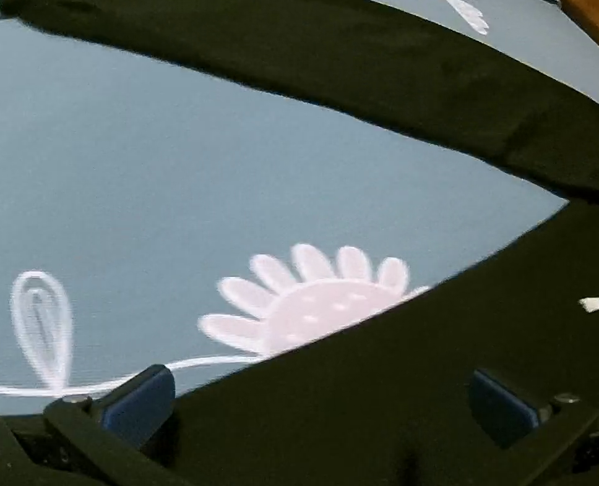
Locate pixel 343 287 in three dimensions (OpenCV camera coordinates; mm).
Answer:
(24, 24, 255)

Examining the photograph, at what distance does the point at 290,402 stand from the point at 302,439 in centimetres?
1.8

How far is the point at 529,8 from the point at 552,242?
0.753 metres

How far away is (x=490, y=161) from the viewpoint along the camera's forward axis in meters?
0.377

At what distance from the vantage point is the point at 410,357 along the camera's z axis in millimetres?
234

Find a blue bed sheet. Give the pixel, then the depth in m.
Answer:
(20, 191), 0.225 m

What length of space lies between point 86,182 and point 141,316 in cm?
9.0

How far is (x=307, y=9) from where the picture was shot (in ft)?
1.401

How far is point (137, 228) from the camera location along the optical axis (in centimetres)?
23.6

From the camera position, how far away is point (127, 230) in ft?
0.765

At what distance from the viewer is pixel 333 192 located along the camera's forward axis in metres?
0.296

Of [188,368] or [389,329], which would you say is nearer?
[188,368]

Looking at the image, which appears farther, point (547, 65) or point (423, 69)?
point (547, 65)

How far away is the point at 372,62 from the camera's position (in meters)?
0.403

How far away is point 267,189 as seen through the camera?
27.9 cm

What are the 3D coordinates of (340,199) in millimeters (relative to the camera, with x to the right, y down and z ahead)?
(26, -28, 294)

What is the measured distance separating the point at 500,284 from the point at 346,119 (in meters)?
0.169

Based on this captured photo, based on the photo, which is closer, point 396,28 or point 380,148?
point 380,148
